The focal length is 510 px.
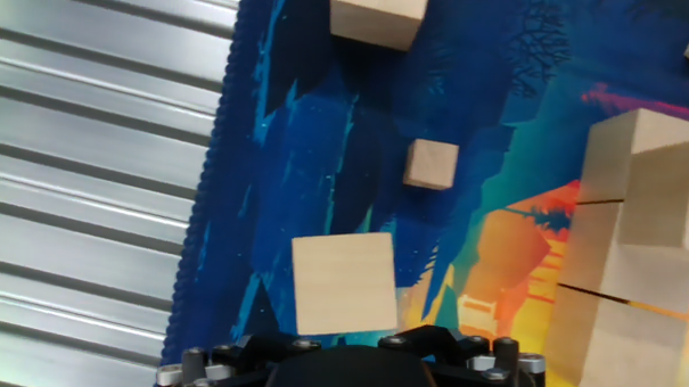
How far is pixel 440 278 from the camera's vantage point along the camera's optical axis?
0.37 m

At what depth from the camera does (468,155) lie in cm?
38.0

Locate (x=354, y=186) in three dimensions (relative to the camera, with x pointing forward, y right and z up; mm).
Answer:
(376, 8, 5)

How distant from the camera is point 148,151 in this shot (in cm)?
37.2

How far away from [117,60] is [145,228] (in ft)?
0.40

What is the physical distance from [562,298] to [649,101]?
0.542 ft

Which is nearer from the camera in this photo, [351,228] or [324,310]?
[324,310]

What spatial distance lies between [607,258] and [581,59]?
0.16 metres

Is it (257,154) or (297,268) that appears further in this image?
(257,154)

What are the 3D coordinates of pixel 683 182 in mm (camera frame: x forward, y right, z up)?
(269, 179, 6)

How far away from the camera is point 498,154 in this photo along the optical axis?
0.38 meters

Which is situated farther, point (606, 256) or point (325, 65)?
point (325, 65)

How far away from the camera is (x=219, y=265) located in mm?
368

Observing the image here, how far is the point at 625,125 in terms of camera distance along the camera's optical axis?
1.109 feet

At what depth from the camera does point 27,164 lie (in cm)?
36.8

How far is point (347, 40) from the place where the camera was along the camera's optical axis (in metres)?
0.38

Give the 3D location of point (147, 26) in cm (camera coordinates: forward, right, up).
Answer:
(37.8, -14.2, 12.0)

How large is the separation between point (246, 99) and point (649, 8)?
314mm

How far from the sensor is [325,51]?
15.02 inches

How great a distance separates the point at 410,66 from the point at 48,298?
30.7 cm

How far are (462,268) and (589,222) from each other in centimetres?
9.2
